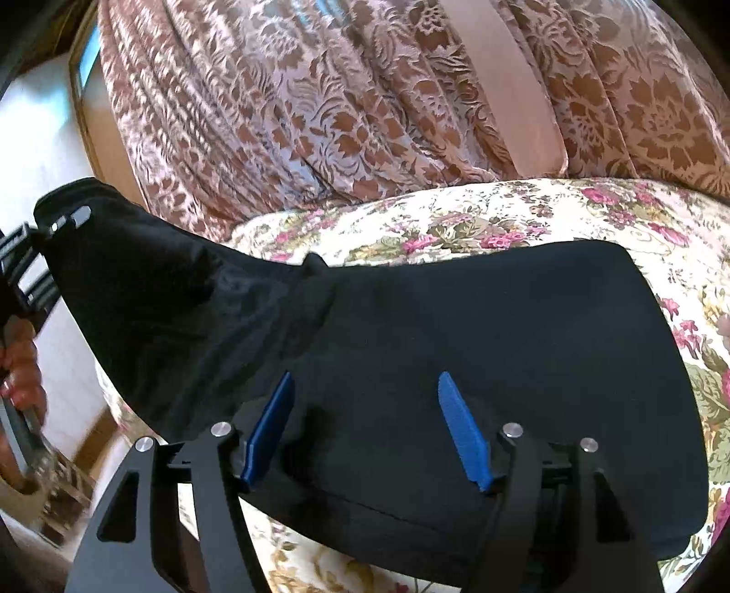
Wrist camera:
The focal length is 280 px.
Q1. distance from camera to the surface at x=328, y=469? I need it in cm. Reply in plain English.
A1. The estimated depth of the surface at x=328, y=469 from the camera is 11.2 cm.

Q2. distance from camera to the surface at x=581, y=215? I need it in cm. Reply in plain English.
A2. The estimated depth of the surface at x=581, y=215 from the camera is 26.2 cm.

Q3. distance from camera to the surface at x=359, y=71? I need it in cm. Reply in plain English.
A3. The estimated depth of the surface at x=359, y=71 from the camera is 38.0 cm.

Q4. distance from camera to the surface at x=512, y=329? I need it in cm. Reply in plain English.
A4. The estimated depth of the surface at x=512, y=329 from the camera is 13.4 cm.

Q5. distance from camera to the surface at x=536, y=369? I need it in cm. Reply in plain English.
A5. The estimated depth of the surface at x=536, y=369 from the camera is 11.5 cm.

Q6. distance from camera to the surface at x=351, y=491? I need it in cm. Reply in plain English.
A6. The estimated depth of the surface at x=351, y=491 from the camera is 10.2 cm.

